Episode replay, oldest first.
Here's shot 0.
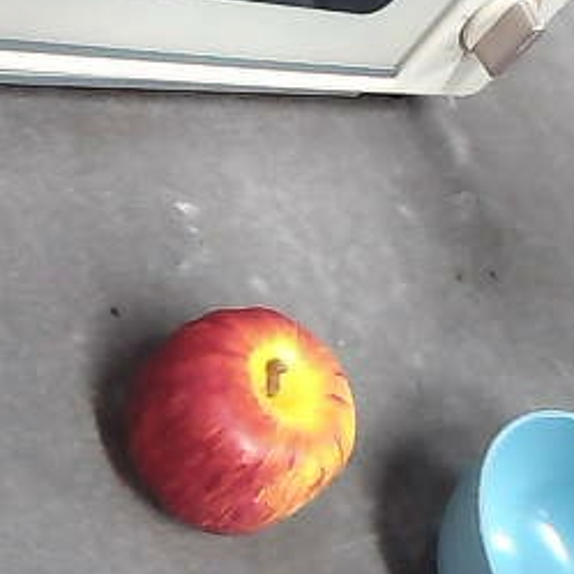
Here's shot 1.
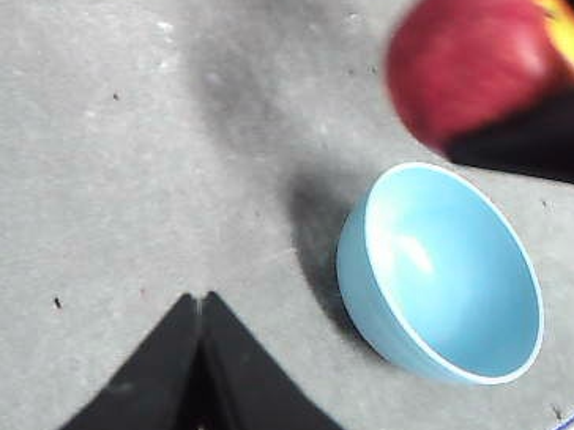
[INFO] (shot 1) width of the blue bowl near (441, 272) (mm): 113
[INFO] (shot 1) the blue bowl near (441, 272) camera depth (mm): 431
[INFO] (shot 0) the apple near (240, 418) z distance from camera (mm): 325
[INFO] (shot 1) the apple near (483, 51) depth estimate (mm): 255
